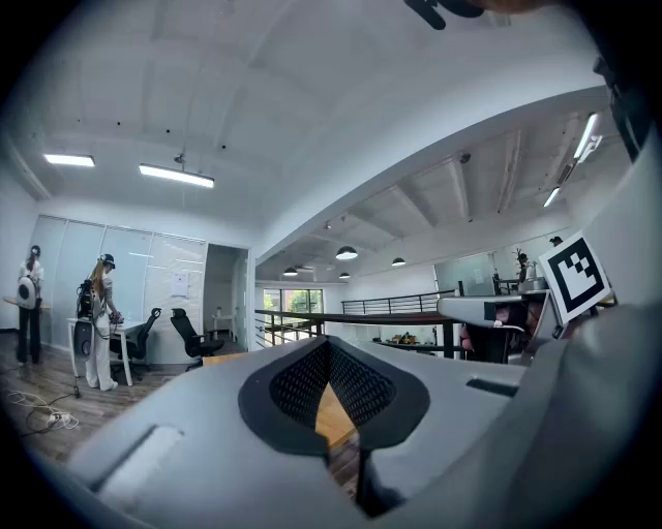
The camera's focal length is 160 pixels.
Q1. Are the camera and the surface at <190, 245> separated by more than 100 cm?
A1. yes

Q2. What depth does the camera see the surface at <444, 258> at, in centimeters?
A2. 520.4 cm

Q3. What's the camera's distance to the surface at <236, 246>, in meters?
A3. 3.053 m

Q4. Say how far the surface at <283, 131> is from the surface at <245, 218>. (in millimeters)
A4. 2043 mm

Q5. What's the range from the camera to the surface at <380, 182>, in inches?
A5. 51.8 in

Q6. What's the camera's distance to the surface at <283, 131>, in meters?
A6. 2.043 m

